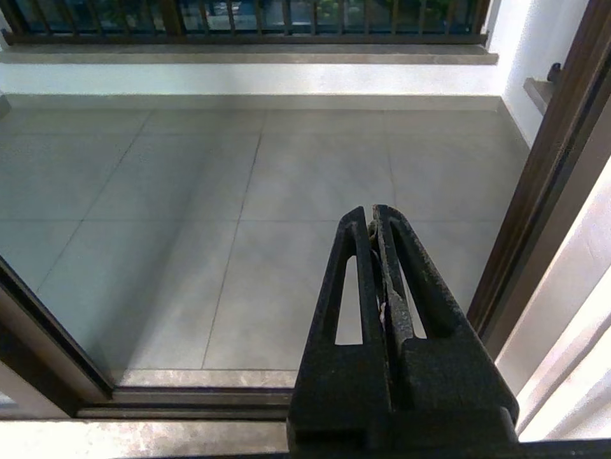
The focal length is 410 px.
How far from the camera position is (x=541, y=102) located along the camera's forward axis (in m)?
1.546

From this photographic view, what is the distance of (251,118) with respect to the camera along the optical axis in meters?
2.041

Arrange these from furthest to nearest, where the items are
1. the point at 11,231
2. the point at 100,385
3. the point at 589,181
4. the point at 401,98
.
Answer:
the point at 401,98, the point at 11,231, the point at 100,385, the point at 589,181

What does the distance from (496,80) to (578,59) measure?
5.649ft

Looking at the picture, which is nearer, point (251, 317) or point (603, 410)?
point (603, 410)

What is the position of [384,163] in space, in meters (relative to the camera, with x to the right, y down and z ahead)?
(0.342, -0.284, 1.754)

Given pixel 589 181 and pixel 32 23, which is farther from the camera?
pixel 32 23

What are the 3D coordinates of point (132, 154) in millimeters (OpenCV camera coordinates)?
(-763, -331, 1879)

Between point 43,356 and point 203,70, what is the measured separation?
150.8 centimetres

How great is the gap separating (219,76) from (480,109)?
1.314m

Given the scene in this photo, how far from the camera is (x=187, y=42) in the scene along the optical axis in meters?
2.034

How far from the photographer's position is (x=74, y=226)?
5.202 ft

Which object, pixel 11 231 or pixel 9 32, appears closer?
pixel 11 231

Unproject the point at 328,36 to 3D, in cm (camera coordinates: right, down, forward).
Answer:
(11.2, -94.2, 199.0)

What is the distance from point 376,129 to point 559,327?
1.528 metres

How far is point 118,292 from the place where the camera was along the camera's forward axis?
4.476 ft

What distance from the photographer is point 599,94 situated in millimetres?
411

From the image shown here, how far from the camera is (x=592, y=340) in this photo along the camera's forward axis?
51.1cm

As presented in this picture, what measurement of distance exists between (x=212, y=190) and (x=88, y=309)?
24.46 inches

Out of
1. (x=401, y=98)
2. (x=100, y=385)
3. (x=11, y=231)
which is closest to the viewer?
(x=100, y=385)

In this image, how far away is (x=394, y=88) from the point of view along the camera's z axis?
201.9cm

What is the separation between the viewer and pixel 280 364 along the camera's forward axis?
1.147 metres

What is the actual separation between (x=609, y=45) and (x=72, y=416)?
1292mm
